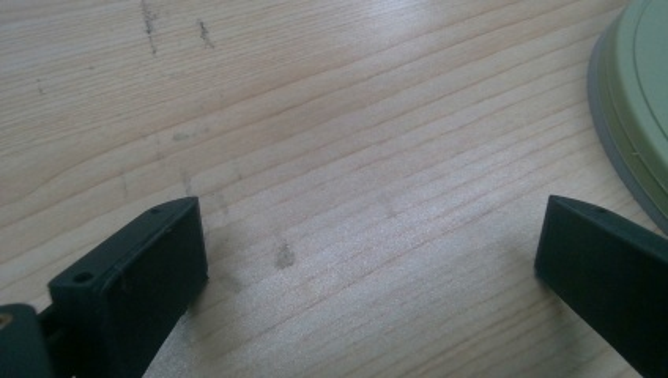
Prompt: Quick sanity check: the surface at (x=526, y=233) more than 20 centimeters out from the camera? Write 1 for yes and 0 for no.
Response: 0

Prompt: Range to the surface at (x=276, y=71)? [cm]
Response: around 13.2 centimeters

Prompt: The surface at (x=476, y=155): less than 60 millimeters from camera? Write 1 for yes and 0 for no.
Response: 0

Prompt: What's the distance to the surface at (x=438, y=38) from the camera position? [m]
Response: around 0.139 meters

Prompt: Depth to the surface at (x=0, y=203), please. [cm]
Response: around 10.8 centimeters

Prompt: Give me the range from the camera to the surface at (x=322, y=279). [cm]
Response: around 9.8 centimeters

